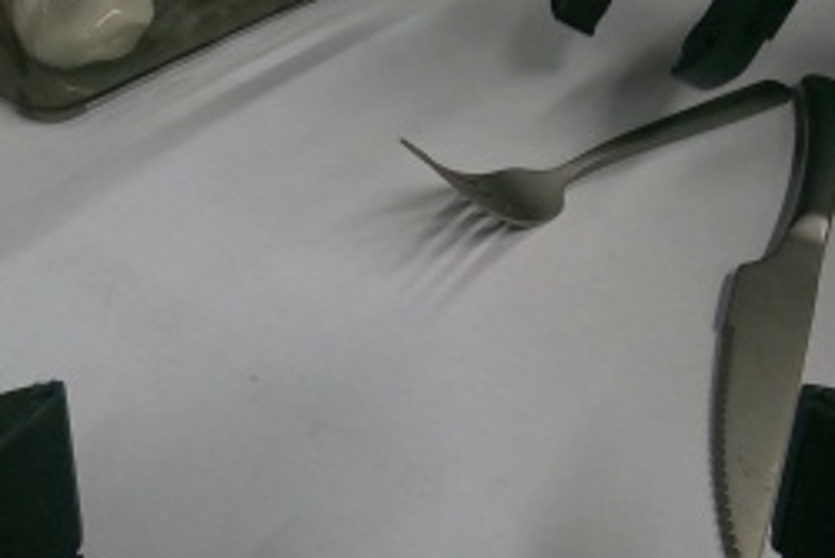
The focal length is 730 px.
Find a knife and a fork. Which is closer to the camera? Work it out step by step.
Knife: pixel (766, 322), depth: about 18.4 cm
Fork: pixel (516, 195), depth: about 20.7 cm
Depths: 18.4 < 20.7
Closer: knife
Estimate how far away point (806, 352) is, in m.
0.184
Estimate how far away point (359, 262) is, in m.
0.183
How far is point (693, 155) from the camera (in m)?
0.237
